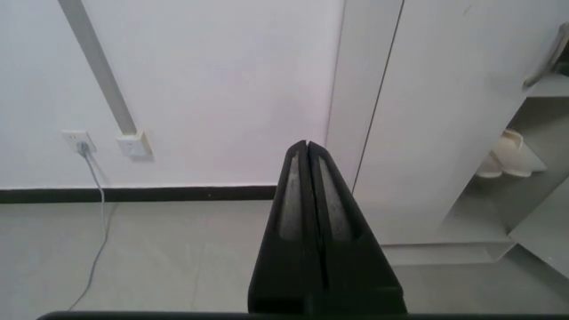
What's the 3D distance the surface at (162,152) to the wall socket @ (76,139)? Approximately 10 inches.
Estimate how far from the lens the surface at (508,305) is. Approximately 34 inches.
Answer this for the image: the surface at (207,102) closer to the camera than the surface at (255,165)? Yep.
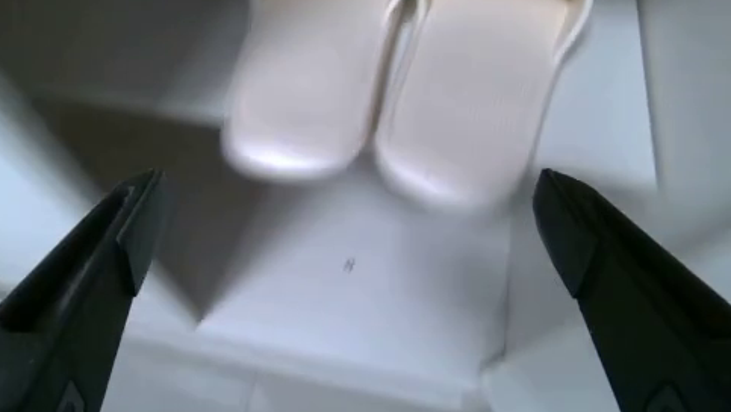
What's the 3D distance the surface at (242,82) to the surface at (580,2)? Approximately 8 inches.
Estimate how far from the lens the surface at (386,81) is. Approximately 11 inches.
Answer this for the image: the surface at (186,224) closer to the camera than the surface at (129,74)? Nope.
